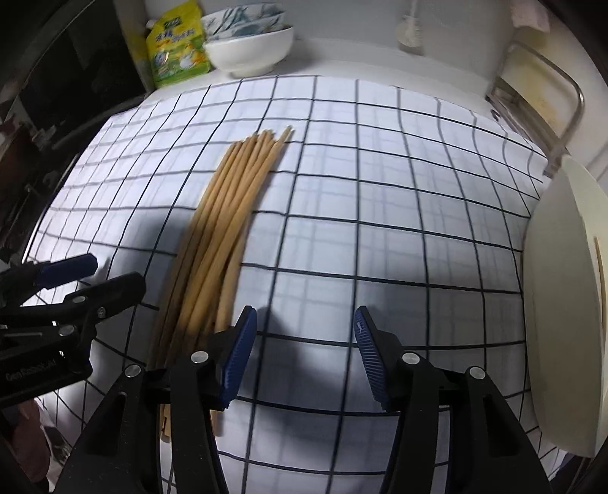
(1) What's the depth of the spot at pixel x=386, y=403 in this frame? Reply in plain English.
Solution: About 64 mm.
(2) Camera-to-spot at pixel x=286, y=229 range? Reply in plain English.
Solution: I'd say 152 mm.
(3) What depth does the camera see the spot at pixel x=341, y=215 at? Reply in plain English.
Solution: Around 155 mm.
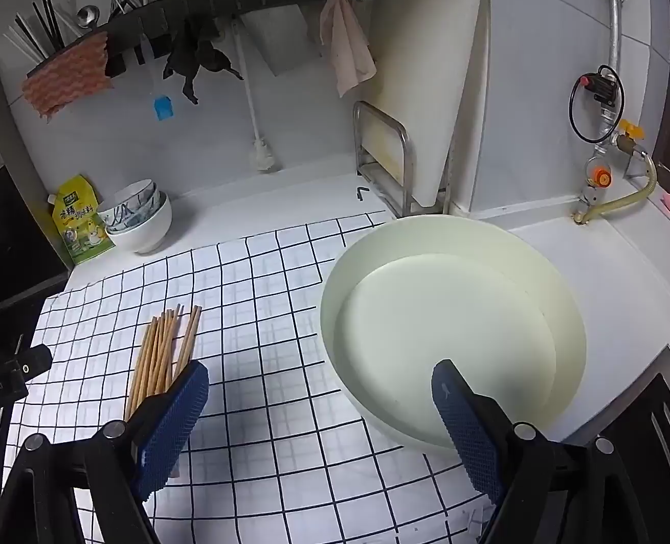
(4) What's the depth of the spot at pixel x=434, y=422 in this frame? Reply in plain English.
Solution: About 261 mm.
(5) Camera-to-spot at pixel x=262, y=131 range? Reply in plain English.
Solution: I'd say 540 mm.
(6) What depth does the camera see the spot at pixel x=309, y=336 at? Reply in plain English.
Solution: Around 370 mm.
